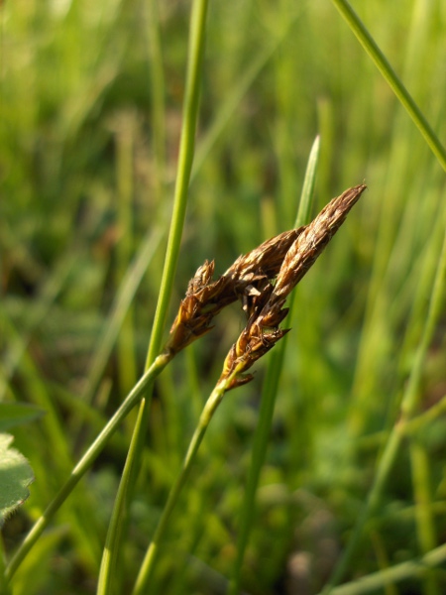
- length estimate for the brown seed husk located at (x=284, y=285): 0.024 m.
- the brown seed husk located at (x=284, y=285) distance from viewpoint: 0.097 m.
